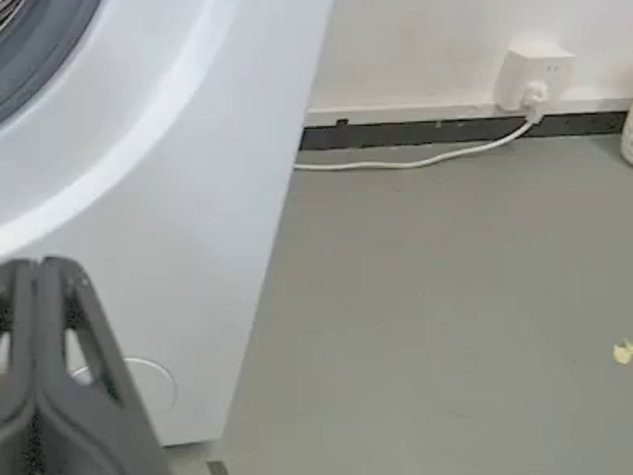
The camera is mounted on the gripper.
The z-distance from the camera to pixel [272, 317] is 914 millimetres.
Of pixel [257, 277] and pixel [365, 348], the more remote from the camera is pixel [365, 348].
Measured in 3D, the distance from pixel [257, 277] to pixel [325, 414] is 259 millimetres.
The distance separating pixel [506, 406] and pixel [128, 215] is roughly 514 millimetres.
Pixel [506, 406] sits 890 millimetres from the camera.
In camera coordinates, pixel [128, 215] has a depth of 520 millimetres.
